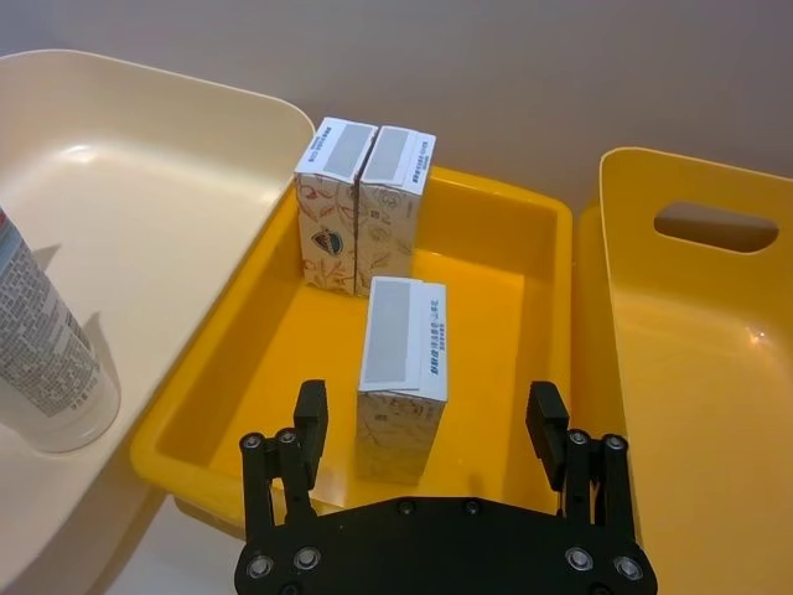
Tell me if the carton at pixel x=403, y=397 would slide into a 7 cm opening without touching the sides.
Yes.
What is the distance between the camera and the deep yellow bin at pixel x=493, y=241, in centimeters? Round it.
36 cm.
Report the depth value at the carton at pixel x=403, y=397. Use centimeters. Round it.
19 cm.
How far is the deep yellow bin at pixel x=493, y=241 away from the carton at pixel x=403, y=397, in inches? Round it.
8 in.
